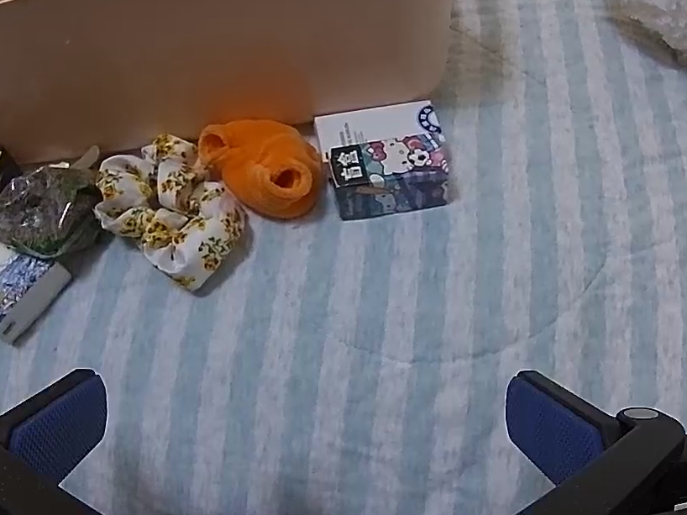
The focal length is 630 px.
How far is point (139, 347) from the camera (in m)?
0.25
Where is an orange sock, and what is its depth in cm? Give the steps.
Pixel: (264, 165)
Endpoints: (233, 194), (296, 129)
Span in the image = sqrt((296 - 233)**2 + (194 - 129)**2) = 91 px
Physical span ~ 4.0 cm
Depth = focal length * physical span / span in the image = 630 * 4.0 / 91 = 27.7 cm
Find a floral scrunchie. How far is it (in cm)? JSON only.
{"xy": [172, 213], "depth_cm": 26.7}
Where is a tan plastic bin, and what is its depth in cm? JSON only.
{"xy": [184, 11], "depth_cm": 23.6}
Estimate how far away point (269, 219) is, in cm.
28.0
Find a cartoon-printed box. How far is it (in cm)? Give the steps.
Pixel: (390, 163)
Endpoints: (335, 184), (449, 167)
Span in the image = sqrt((449 - 335)**2 + (184 - 167)**2) = 115 px
Physical span ~ 4.9 cm
Depth = focal length * physical span / span in the image = 630 * 4.9 / 115 = 26.8 cm
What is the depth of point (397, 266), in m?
0.26
